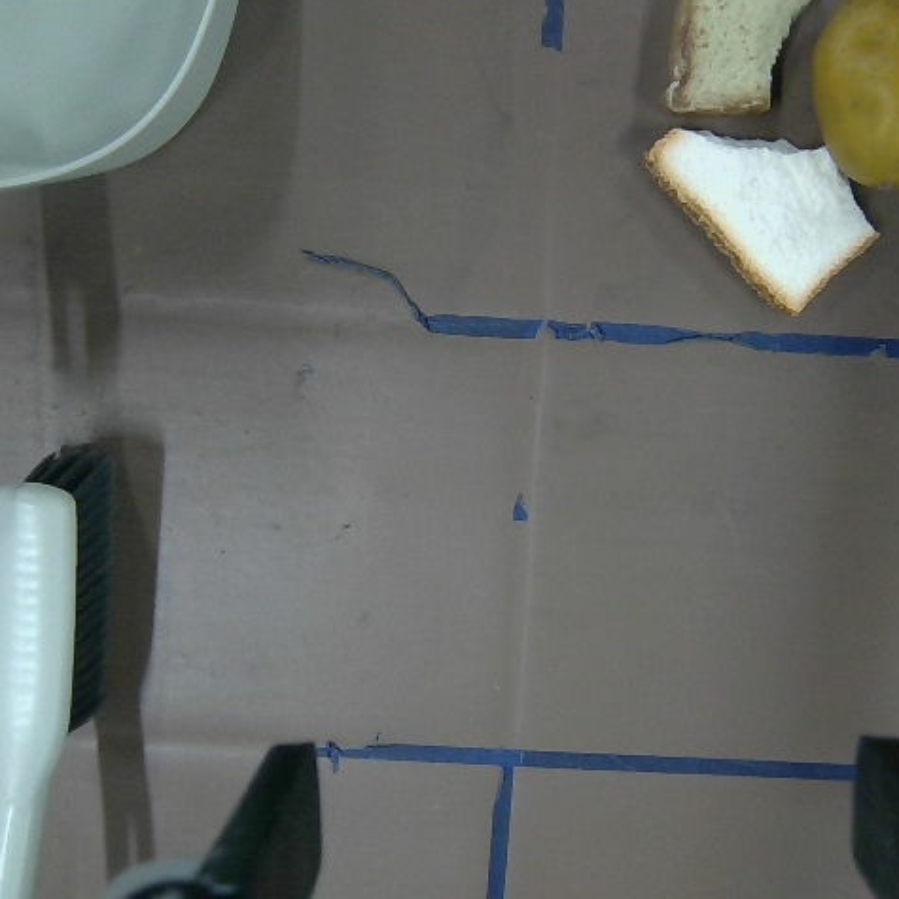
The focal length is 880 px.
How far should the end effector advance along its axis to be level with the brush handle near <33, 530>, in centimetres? 24.6 cm
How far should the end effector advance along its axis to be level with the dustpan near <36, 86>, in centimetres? 28.7 cm
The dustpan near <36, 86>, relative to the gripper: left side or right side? left
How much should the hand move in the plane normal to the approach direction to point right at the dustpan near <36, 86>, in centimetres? 24.6 cm to the left, 20.1 cm up
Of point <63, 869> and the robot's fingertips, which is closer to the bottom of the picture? point <63, 869>
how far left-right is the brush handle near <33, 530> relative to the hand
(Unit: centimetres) 23.7 cm to the left
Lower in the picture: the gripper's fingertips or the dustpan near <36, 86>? the gripper's fingertips
